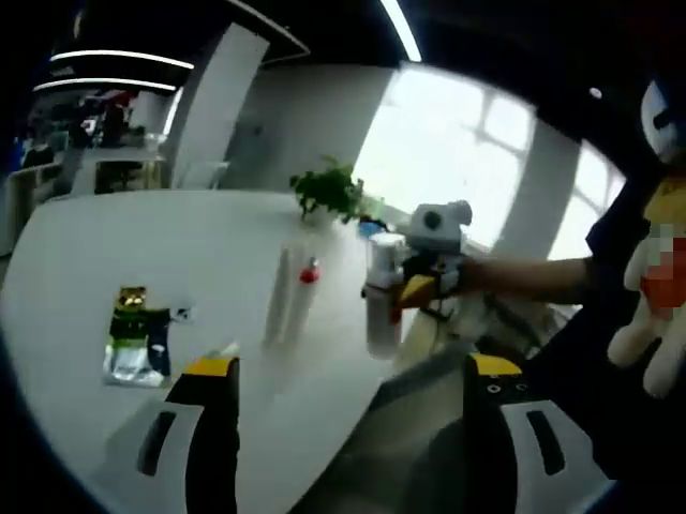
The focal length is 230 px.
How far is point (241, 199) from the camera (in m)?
1.092
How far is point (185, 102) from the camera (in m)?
1.744
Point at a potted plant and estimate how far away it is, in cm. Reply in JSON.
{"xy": [327, 195], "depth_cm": 101.0}
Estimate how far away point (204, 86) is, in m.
1.683
